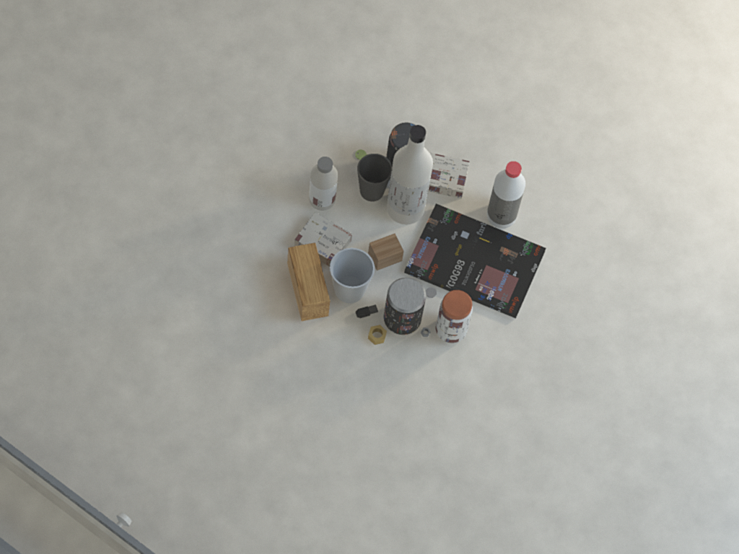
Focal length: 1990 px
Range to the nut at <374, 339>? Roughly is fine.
3.8 meters.

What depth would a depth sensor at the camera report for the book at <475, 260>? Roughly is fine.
3.9 meters.

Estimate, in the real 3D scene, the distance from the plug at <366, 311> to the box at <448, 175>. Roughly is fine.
0.3 meters.

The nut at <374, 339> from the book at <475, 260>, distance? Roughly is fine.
0.3 meters.

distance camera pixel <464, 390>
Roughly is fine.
3.8 meters.

